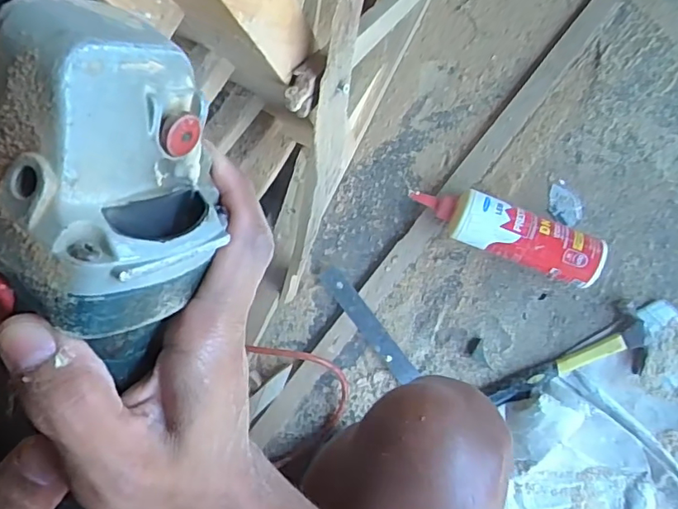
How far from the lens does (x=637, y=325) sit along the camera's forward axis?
68.9cm

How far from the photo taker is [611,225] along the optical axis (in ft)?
2.315

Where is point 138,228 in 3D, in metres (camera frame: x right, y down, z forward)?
(-0.064, -0.008, 0.174)

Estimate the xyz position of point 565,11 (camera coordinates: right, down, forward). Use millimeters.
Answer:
(288, -310, 693)

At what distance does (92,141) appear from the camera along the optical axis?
0.155m

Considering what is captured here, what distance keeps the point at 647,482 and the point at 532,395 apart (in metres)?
0.192

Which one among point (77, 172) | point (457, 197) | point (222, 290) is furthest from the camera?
point (457, 197)

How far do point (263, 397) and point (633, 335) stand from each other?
48.2cm

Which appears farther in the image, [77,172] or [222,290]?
[222,290]

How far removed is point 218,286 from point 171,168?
0.044 meters

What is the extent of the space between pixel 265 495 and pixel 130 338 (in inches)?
4.15

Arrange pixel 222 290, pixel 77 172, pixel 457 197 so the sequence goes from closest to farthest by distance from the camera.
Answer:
pixel 77 172
pixel 222 290
pixel 457 197

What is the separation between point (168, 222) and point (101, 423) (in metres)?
0.068

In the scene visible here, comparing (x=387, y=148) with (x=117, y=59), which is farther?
(x=387, y=148)

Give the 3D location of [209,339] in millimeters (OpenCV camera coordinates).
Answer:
(-46, 30, 193)

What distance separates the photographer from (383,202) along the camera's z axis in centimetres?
71.4

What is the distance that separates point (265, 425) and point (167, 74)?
611 mm

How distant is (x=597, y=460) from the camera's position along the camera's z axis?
2.268ft

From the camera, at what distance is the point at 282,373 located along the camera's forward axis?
27.97 inches

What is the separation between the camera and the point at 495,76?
2.311 feet

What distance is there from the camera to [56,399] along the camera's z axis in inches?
6.49

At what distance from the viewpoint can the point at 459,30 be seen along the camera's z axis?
0.706 meters
